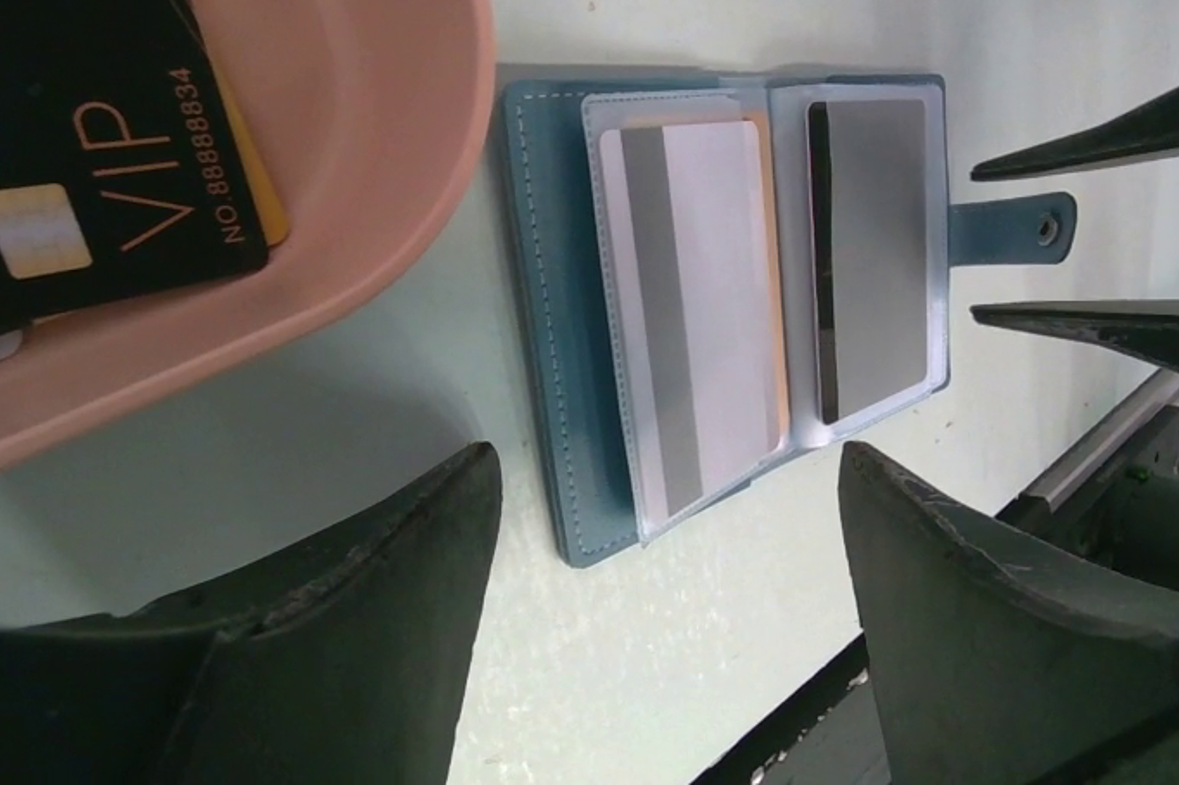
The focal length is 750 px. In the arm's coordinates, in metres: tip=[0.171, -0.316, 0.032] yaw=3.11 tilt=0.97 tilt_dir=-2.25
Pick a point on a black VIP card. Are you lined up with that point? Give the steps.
Black VIP card: pixel (97, 210)
Going straight down, the gripper lands at: (623, 447)
Error right in the image ≈ -0.086 m
Error up in the image ≈ 0.048 m
Image right, in the arm's axes = (cos(yaw), sin(yaw)) = (cos(3.11), sin(3.11)) = (-1.000, 0.032)
Image up, in the arm's axes = (-sin(yaw), cos(yaw)) = (-0.032, -1.000)
Move = error right × image right + error up × image up = -0.086 × (-1.000, 0.032) + 0.048 × (-0.032, -1.000) = (0.084, -0.051) m
Goal = tip + move = (0.171, -0.316) + (0.084, -0.051) = (0.255, -0.367) m
Distance to move = √(0.084² + (-0.051)²) = 0.098 m
Lined up (within 0.02 m)? 0.098 ≥ 0.02, so no
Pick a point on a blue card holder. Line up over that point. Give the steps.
Blue card holder: pixel (566, 317)
Going straight down, the gripper lands at: (623, 447)
Error right in the image ≈ -0.009 m
Error up in the image ≈ 0.029 m
Image right, in the arm's axes = (cos(yaw), sin(yaw)) = (cos(3.11), sin(3.11)) = (-1.000, 0.032)
Image up, in the arm's axes = (-sin(yaw), cos(yaw)) = (-0.032, -1.000)
Move = error right × image right + error up × image up = -0.009 × (-1.000, 0.032) + 0.029 × (-0.032, -1.000) = (0.008, -0.029) m
Goal = tip + move = (0.171, -0.316) + (0.008, -0.029) = (0.179, -0.345) m
Distance to move = √(0.008² + (-0.029)²) = 0.030 m
Lined up before the move (within 0.02 m)? 0.030 ≥ 0.02, so no
